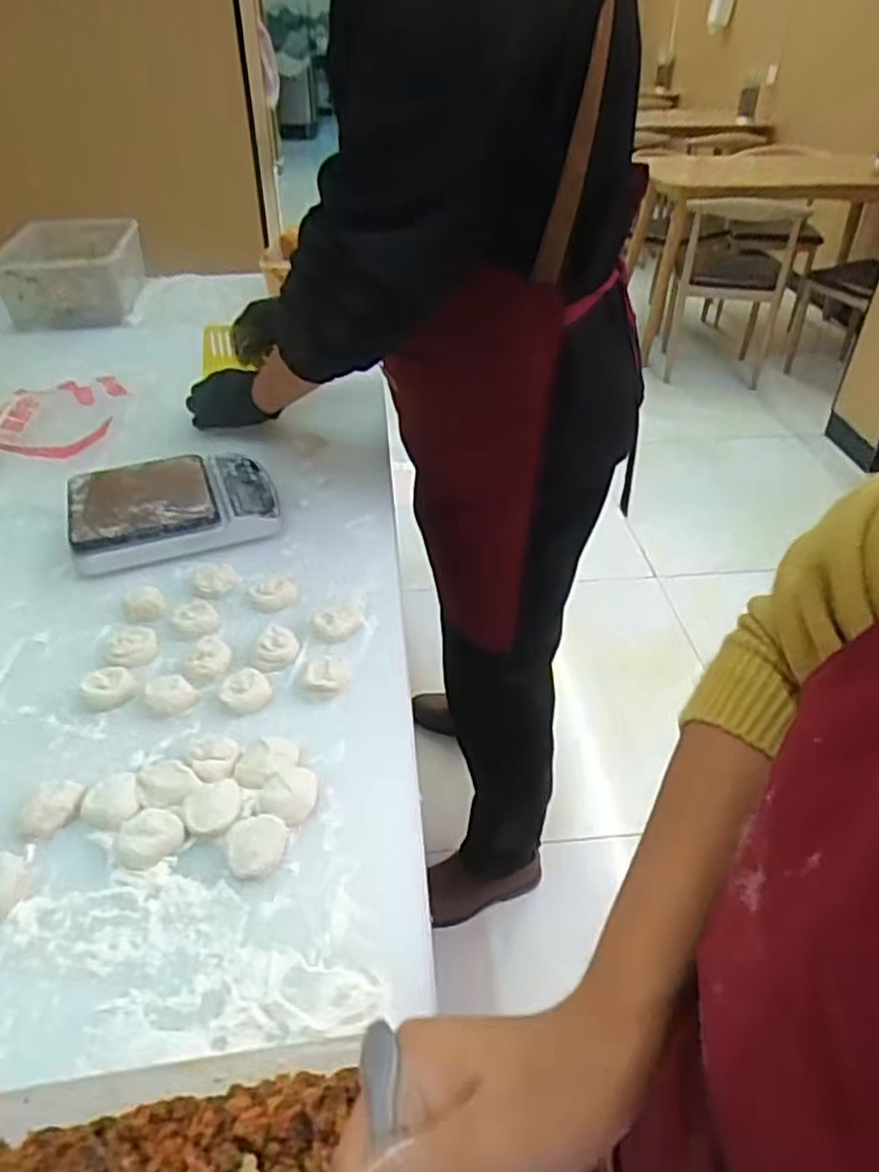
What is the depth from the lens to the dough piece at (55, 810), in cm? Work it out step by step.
Edges: (19, 833), (80, 784)
Real span parallel to the image plane ≈ 5.8 cm
Span in the image = √((80 - 19)² + (833 - 784)²) = 78 px
Focal length ≈ 750 px
Distance from the camera = focal length × real span / span in the image = 750 × 5.8 / 78 = 55.8 cm
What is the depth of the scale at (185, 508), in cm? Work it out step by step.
Edges: (67, 531), (275, 489)
Real span parallel to the image plane ≈ 24.0 cm
Span in the image = √((275 - 67)² + (531 - 489)²) = 212 px
Distance from the camera = focal length × real span / span in the image = 750 × 24.0 / 212 = 84.9 cm
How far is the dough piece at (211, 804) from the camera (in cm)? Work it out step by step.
Edges: (181, 808), (242, 808)
Real span parallel to the image plane ≈ 4.5 cm
Span in the image = 242 - 181 = 61 px
Distance from the camera = focal length × real span / span in the image = 750 × 4.5 / 61 = 55.3 cm
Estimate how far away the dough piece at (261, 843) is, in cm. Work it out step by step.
Edges: (257, 815), (257, 879)
Real span parallel to the image plane ≈ 4.5 cm
Span in the image = 879 - 815 = 64 px
Distance from the camera = focal length × real span / span in the image = 750 × 4.5 / 64 = 52.7 cm
